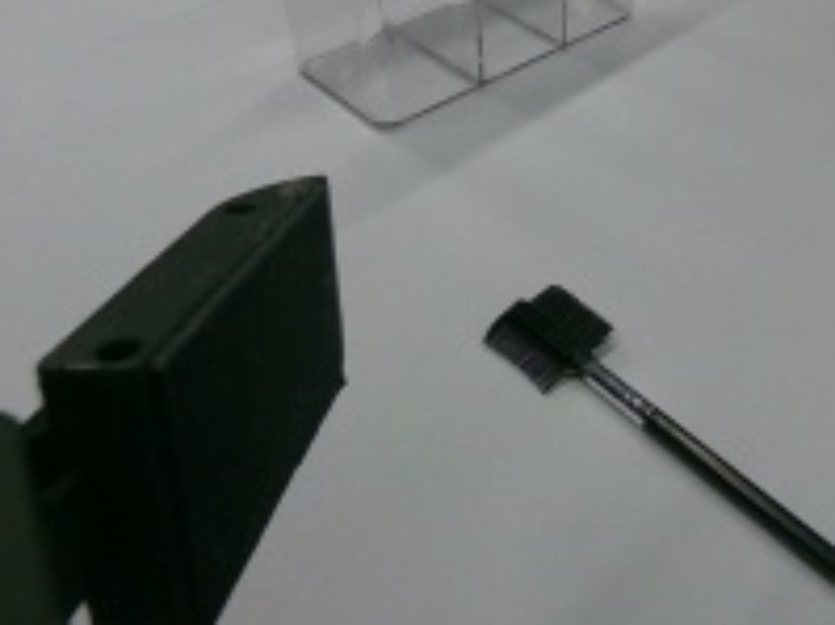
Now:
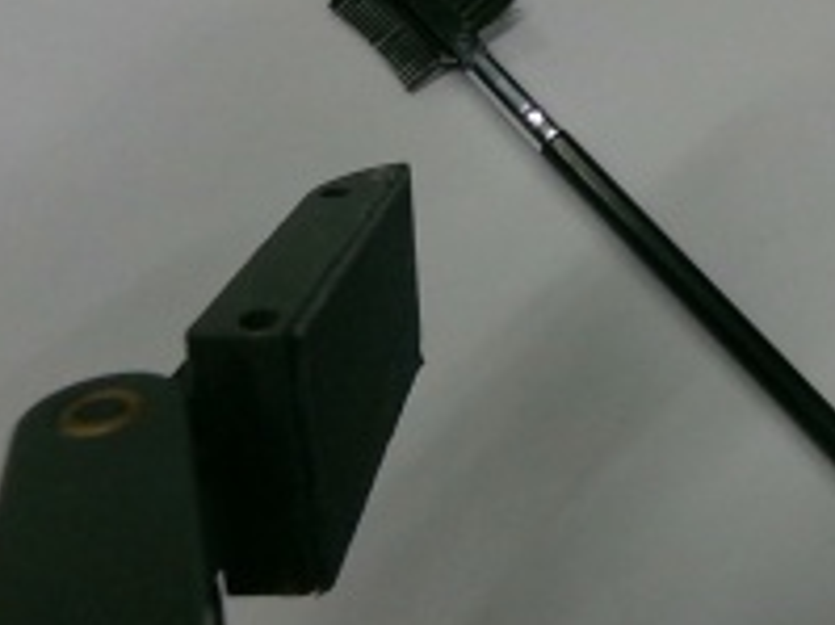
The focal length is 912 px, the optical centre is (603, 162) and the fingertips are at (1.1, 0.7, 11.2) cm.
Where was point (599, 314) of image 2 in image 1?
[698, 539]
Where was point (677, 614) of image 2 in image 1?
out of view
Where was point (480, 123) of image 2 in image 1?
[596, 411]
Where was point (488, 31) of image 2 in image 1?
[599, 350]
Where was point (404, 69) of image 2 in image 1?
[539, 379]
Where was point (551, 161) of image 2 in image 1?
[652, 432]
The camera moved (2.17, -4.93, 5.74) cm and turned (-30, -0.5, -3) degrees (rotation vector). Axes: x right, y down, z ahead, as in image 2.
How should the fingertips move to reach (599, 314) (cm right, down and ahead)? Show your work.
Same point in image 1: (698, 539)
Lens distortion: small
Without the rotation = (698, 539) rotated by (30, 0.5, 3) degrees = (693, 46)
Shift in y = 46 - 314 = -268 px
Pixels from centre = 46 - 162 = -116 px
Depth = (focal length * move down - pixels from centre * move ahead) / shift = (912 * (-4.93) - (-116) * 5.74) / (-268) = (-4496.16 - (-665.84)) / (-268) = -3830.32 / (-268) = 14.3 cm
Right of the camera = (x - centre x) * depth / focal length = (599 - 603) * 14.3 / 912 = -0.1 cm
Down from the camera = (y - centre y) * depth / focal length = (314 - 162) * 14.3 / 912 = 2.4 cm
Offset = (right, down, depth) - fingertips = (-0.1, 2.4, 14.3) - (1.1, 0.7, 11.2) = (-1.2, 1.7, 3.1) cm
Between the fingers? no
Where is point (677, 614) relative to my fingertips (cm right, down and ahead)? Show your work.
Same point in image 1: out of view, so can't triangulate
Depth by eye: about 12.8 cm
Right of the camera = (x - centre x) * depth / focal length = (677 - 603) * 12.8 / 912 = 1.0 cm
Down from the camera = (y - centre y) * depth / focal length = (614 - 162) * 12.8 / 912 = 6.3 cm
Offset = (right, down, depth) - fingertips = (1.0, 6.3, 12.8) - (1.1, 0.7, 11.2) = (-0.1, 5.6, 1.6) cm
Between the fingers? no
